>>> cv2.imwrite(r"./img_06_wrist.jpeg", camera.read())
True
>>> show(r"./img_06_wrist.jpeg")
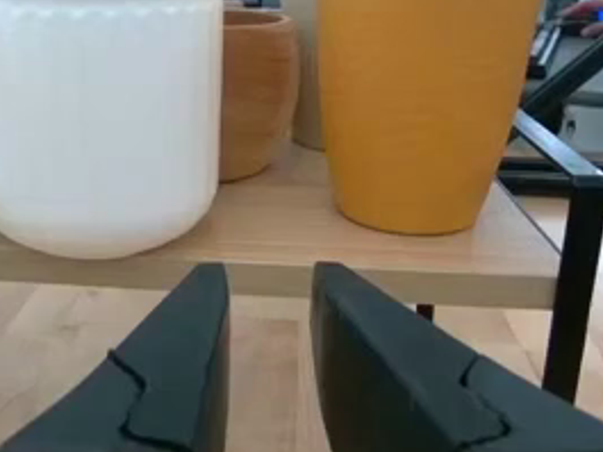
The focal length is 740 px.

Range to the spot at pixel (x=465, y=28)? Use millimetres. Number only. 225
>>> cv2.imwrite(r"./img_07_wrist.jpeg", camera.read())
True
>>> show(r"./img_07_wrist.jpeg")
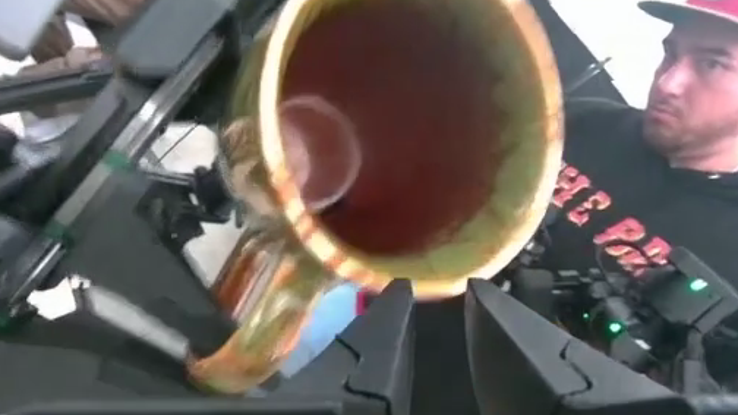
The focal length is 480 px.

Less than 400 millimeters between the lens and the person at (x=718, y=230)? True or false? false
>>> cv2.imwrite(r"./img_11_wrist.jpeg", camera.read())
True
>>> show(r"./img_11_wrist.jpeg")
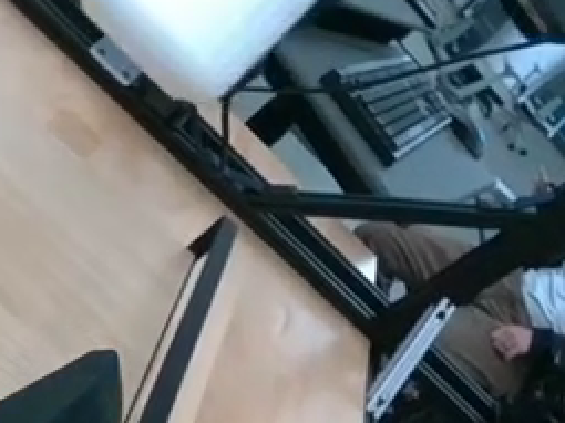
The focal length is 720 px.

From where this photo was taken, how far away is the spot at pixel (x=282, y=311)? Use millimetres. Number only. 745
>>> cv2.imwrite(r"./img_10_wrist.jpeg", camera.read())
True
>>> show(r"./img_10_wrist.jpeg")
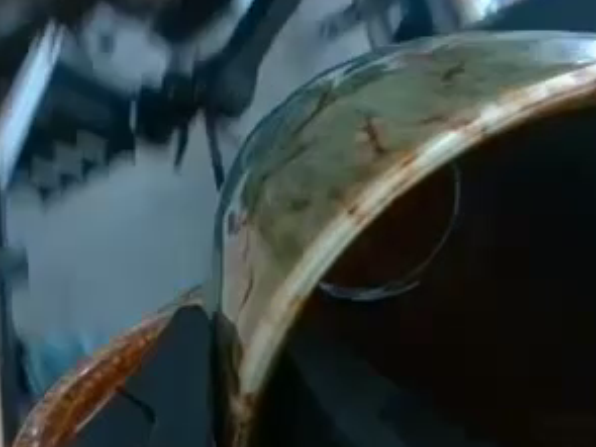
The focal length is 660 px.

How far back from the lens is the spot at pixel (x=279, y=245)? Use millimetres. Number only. 89
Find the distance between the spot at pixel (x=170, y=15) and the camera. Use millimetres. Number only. 1813
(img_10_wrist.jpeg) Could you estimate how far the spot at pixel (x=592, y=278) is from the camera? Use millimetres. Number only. 164
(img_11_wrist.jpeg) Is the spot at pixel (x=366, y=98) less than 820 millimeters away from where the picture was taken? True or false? false
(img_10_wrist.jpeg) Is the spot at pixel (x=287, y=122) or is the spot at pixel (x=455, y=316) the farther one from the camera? spot at pixel (x=455, y=316)
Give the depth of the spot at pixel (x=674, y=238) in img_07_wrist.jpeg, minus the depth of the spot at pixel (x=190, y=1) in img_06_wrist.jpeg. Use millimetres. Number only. 354
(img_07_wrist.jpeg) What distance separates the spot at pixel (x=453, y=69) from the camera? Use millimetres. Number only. 188
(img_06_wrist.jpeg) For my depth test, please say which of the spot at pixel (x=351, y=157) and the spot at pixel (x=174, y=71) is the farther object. spot at pixel (x=351, y=157)
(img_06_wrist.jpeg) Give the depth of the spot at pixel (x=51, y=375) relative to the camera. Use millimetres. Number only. 413
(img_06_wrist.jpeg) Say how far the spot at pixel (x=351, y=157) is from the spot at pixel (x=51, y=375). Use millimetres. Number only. 250
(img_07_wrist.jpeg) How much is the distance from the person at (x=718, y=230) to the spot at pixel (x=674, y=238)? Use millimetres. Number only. 51
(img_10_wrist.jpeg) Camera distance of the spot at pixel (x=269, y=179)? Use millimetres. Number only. 107
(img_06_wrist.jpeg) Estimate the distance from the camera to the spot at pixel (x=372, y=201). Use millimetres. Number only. 256
